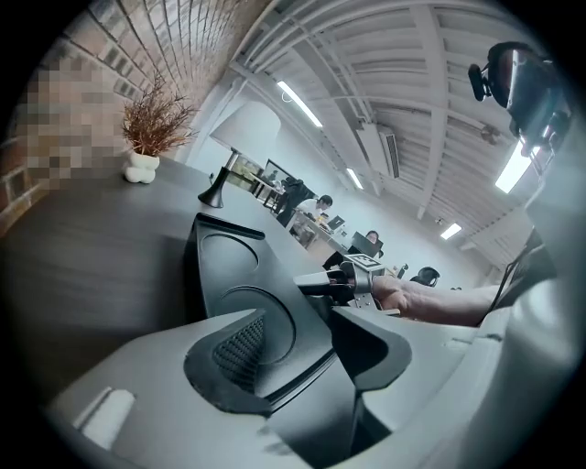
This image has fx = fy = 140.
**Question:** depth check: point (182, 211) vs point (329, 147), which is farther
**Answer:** I'd go with point (329, 147).

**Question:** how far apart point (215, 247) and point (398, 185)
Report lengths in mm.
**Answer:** About 4730 mm, straight-line.

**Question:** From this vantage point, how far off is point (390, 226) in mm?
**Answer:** That's 3899 mm.

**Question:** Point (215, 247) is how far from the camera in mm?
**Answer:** That's 173 mm.

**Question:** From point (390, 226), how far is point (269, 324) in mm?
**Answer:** Around 4834 mm.

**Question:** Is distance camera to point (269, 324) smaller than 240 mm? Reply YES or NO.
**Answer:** YES

